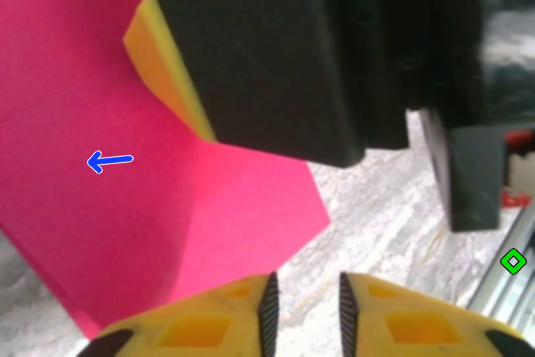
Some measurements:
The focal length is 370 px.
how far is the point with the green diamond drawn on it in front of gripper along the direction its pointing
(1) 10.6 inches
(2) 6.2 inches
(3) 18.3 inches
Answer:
(2)
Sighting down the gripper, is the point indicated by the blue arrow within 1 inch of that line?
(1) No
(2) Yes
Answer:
(1)
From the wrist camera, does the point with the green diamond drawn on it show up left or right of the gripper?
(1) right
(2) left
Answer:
(1)
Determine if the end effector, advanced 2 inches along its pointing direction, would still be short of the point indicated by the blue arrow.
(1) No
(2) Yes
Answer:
(1)
